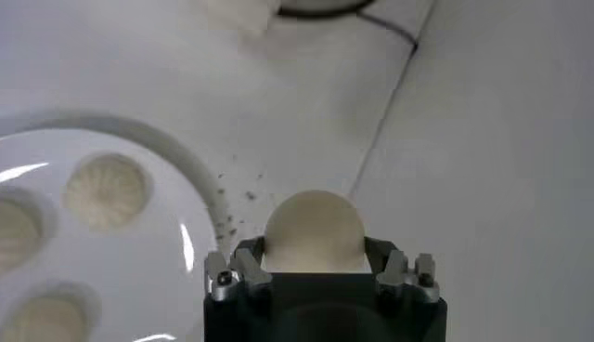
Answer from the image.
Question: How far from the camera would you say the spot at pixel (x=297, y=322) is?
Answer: ~12.8 centimetres

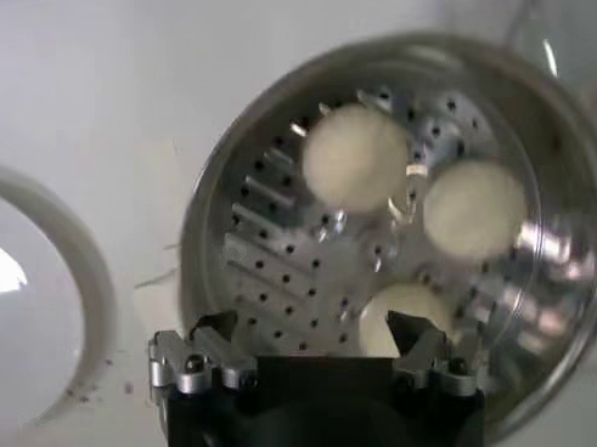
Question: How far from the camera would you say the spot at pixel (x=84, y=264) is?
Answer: ~45.3 centimetres

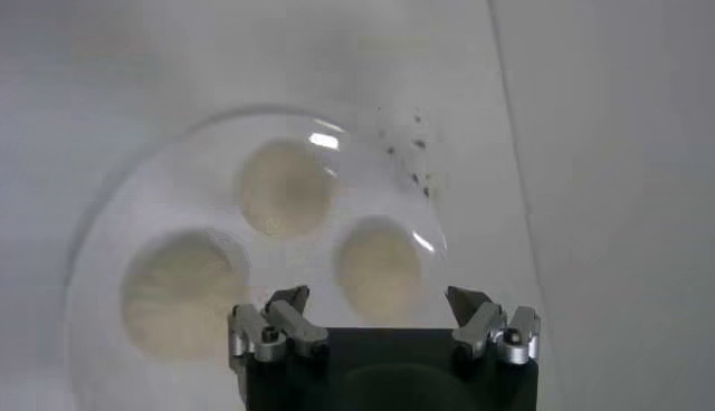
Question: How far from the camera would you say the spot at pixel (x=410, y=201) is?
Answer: ~37.5 centimetres

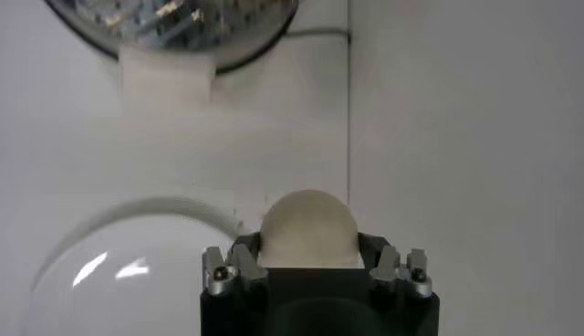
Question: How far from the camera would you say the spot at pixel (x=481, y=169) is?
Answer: ~29.3 centimetres

